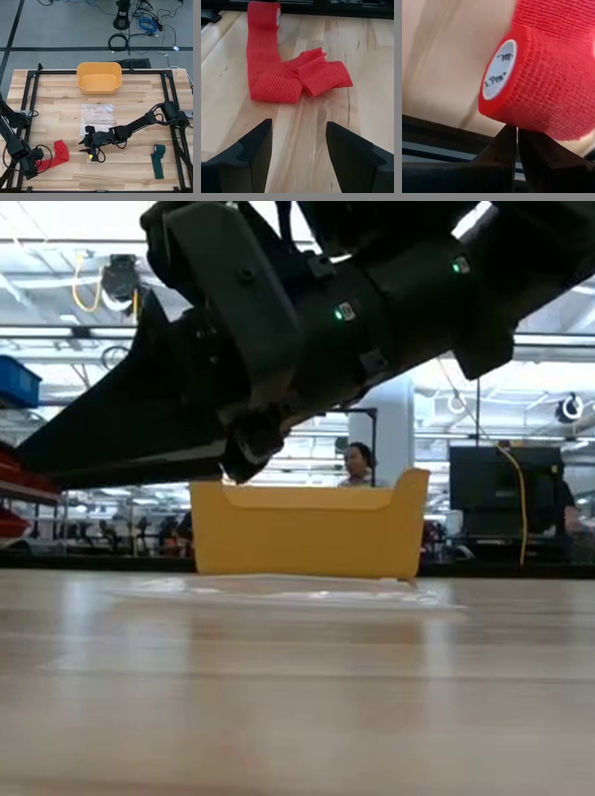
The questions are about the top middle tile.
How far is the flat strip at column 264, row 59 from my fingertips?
6.3 in
